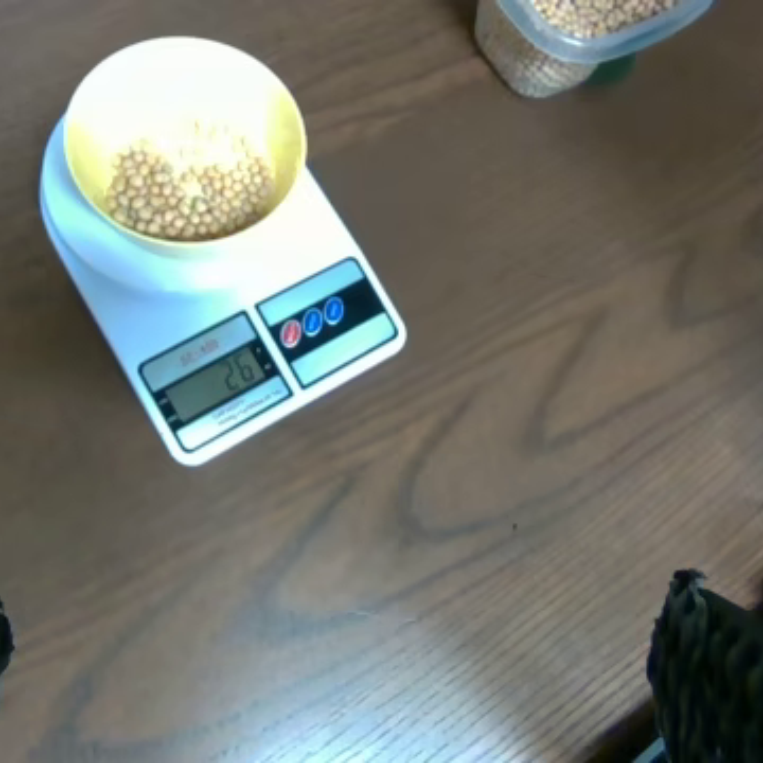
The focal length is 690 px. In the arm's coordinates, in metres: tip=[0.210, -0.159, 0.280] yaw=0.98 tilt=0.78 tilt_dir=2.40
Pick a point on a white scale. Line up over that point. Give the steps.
White scale: pixel (238, 350)
Spot straight below the gripper: (252, 608)
Error right in the image ≈ -0.015 m
Error up in the image ≈ 0.135 m
Image right, in the arm's axes = (cos(yaw), sin(yaw)) = (cos(0.98), sin(0.98)) = (0.557, 0.830)
Image up, in the arm's axes = (-sin(yaw), cos(yaw)) = (-0.830, 0.557)
Move = error right · image right + error up · image up = -0.015 · (0.557, 0.830) + 0.135 · (-0.830, 0.557) = (-0.120, 0.063) m
New position = tip + move = (0.210, -0.159) + (-0.120, 0.063) = (0.090, -0.096) m
Length of the move = √((-0.120)² + 0.063²) = 0.136 m
Lined up already (within 0.02 m)? 0.136 ≥ 0.02, so no
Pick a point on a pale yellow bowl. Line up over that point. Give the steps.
Pale yellow bowl: pixel (172, 81)
Spot straight below the gripper: (252, 608)
Error right in the image ≈ -0.057 m
Error up in the image ≈ 0.269 m
Image right, in the arm's axes = (cos(yaw), sin(yaw)) = (cos(0.98), sin(0.98)) = (0.557, 0.830)
Image up, in the arm's axes = (-sin(yaw), cos(yaw)) = (-0.830, 0.557)
Move = error right · image right + error up · image up = -0.057 · (0.557, 0.830) + 0.269 · (-0.830, 0.557) = (-0.255, 0.103) m
New position = tip + move = (0.210, -0.159) + (-0.255, 0.103) = (-0.045, -0.056) m
Length of the move = √((-0.255)² + 0.103²) = 0.275 m
Lined up already (within 0.02 m)? 0.275 ≥ 0.02, so no
